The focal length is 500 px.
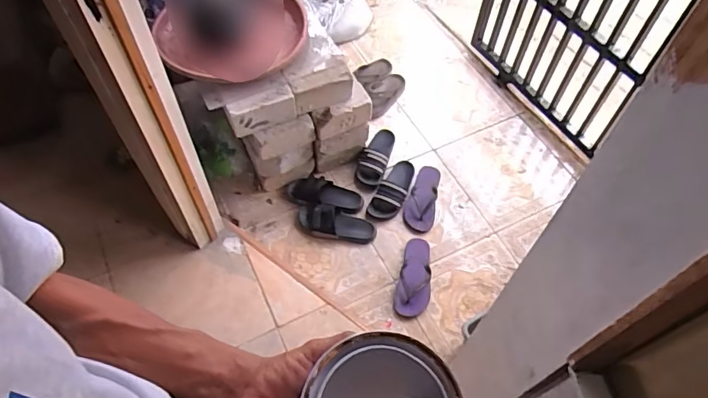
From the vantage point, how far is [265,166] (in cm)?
163.2

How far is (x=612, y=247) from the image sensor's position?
0.328 meters

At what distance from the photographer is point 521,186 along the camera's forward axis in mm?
1849

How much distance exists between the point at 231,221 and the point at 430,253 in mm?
673

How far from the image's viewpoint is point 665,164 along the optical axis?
0.274m

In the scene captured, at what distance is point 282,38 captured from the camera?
5.432 ft

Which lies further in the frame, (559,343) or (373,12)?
(373,12)

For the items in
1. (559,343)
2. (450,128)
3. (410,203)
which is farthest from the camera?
(450,128)

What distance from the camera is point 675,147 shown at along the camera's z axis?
0.874 feet

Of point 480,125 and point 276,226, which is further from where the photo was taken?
point 480,125

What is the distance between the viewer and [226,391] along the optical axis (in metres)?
0.410

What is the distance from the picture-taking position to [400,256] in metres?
1.650

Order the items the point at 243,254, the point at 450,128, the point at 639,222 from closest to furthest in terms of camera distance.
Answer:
1. the point at 639,222
2. the point at 243,254
3. the point at 450,128

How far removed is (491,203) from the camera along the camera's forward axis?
1765 mm

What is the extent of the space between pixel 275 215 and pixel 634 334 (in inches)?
58.18

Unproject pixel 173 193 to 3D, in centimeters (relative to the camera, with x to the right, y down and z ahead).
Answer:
(-47.9, -1.4, 132.5)

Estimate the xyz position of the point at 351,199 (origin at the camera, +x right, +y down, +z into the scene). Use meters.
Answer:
(-0.010, 0.003, 1.731)

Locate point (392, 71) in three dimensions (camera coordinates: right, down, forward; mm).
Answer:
(160, -530, 2065)

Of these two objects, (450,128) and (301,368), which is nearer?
(301,368)

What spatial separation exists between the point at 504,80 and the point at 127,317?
73.62 inches

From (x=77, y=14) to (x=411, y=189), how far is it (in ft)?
3.775

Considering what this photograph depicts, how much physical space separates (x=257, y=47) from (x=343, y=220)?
66.9 cm

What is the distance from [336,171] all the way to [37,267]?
57.04 inches
